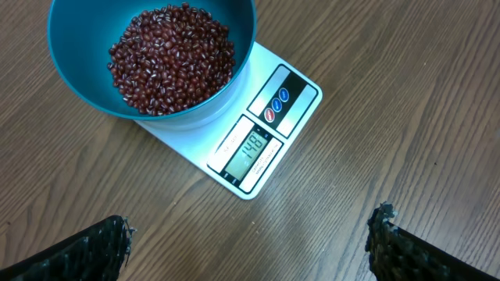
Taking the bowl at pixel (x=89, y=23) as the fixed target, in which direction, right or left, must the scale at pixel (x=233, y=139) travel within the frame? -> left
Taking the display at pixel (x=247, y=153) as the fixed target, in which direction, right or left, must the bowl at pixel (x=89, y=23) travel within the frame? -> right
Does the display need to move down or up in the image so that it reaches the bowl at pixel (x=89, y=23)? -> up
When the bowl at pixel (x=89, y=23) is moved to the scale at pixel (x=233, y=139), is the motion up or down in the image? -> down
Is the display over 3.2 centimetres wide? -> no
